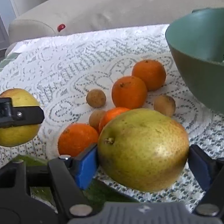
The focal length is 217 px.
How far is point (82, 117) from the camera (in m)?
0.284
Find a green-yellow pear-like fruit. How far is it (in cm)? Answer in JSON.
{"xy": [143, 150], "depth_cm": 11.7}
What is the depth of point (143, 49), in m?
0.418
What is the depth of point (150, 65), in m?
0.286
